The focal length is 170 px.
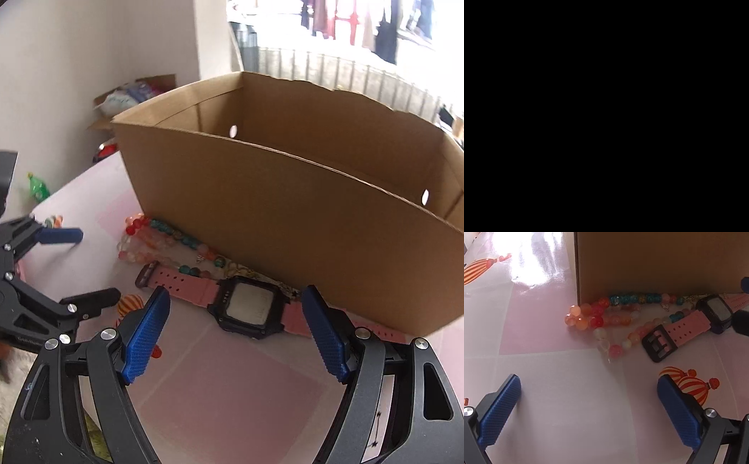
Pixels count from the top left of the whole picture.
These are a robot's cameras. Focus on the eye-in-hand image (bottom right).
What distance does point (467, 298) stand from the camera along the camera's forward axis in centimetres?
14.1

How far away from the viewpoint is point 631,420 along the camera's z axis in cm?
10.8

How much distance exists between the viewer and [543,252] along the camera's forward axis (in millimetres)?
187

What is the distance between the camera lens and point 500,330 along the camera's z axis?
5.04 inches

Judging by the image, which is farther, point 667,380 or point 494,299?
point 494,299

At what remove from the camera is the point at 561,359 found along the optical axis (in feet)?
0.404

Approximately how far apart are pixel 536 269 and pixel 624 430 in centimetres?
18.4

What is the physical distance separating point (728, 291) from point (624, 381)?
0.626 feet

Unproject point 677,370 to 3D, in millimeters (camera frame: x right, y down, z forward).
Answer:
(58, 19, 127)

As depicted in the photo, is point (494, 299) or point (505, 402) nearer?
point (505, 402)

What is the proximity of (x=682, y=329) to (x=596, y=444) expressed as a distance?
112 millimetres

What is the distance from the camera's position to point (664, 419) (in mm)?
110

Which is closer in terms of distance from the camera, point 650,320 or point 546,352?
point 546,352

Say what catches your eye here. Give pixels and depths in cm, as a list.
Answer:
- watch [713, 310]: 14.6 cm
- box [656, 241]: 10.0 cm
- pink tablecloth [537, 338]: 12.9 cm

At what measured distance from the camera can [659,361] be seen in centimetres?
12.8

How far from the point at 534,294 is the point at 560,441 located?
0.439 ft

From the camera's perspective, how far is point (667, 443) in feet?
0.333

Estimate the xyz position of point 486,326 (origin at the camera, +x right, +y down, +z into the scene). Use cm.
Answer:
(-11.0, -1.7, 12.8)
